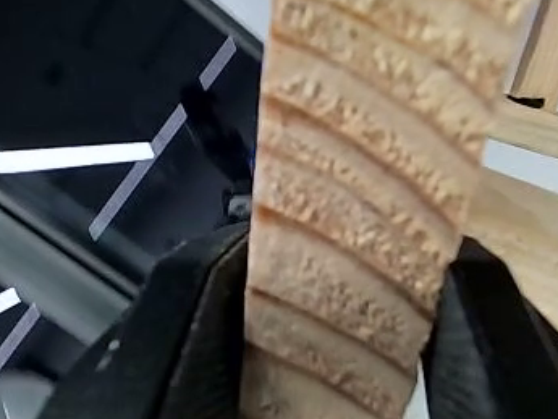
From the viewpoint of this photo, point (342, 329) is 7 cm away.
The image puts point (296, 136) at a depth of 7 cm.
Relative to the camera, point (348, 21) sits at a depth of 6 cm.
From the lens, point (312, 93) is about 7 cm away.
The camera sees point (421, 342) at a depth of 7 cm.
